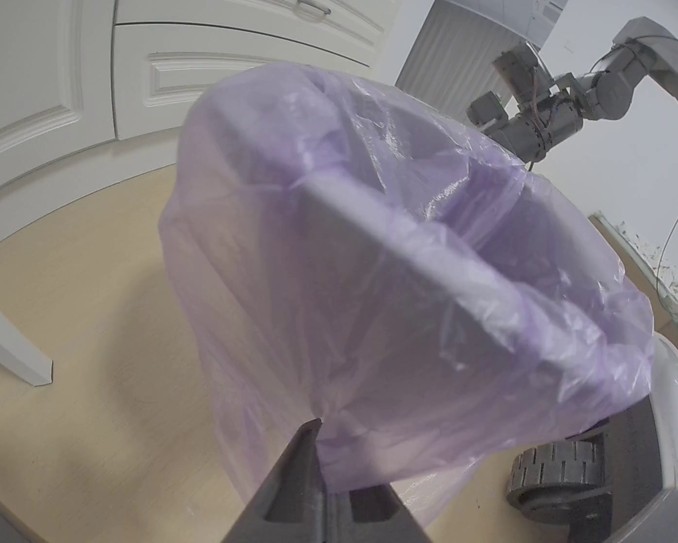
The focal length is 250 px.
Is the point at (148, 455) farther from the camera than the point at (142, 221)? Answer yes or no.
no
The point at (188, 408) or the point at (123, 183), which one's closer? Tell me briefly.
The point at (188, 408) is in front.
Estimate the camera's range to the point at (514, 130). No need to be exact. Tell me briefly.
0.24 meters from the camera.
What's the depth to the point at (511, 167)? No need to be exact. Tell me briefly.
The depth is 0.17 meters.
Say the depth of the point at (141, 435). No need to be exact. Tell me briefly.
0.15 meters.
